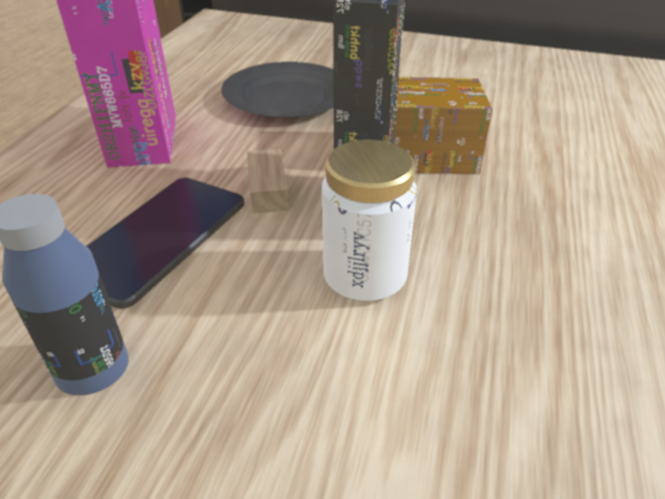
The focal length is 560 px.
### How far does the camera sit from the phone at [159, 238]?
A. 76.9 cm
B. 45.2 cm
B

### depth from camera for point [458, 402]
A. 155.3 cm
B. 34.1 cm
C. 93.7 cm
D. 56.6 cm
B

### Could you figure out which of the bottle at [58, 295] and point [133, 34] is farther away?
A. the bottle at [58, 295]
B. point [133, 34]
B

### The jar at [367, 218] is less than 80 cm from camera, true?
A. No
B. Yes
B

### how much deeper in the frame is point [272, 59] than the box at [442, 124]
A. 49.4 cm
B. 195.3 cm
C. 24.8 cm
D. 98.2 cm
C

